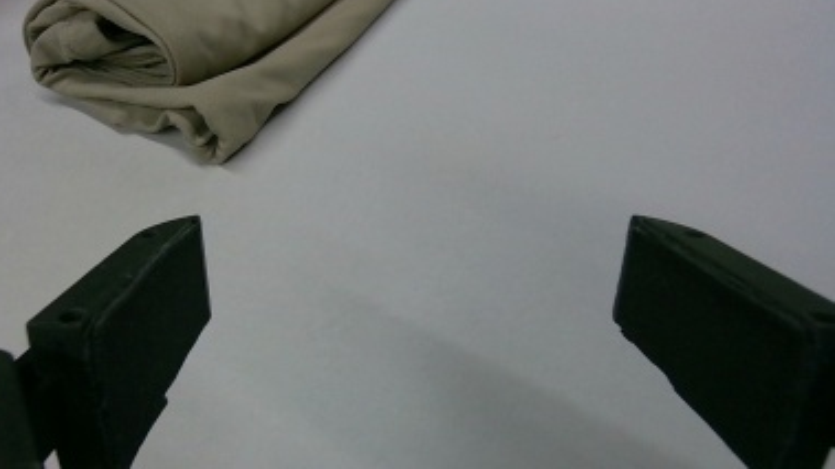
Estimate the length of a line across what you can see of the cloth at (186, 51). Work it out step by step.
Physical size ≈ 15.7 cm
Endpoints: (27, 51), (344, 51)
Size in the image = 344 - 27 = 317 px
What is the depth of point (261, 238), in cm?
17.9
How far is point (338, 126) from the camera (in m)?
0.22
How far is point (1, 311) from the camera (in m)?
0.17
